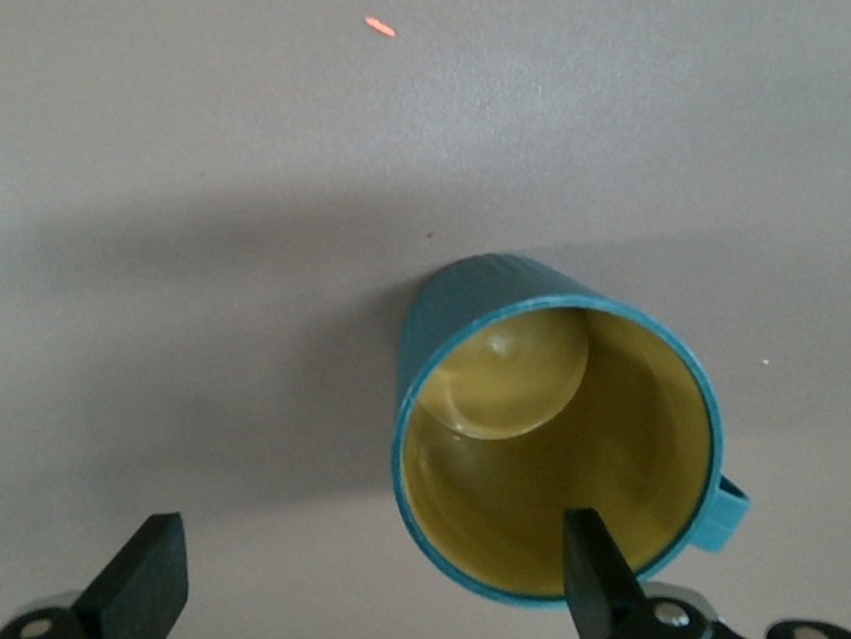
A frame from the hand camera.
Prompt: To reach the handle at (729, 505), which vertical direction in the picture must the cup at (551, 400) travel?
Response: down

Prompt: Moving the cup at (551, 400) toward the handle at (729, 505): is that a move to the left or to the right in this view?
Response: right

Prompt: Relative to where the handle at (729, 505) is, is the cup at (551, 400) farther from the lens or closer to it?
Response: farther

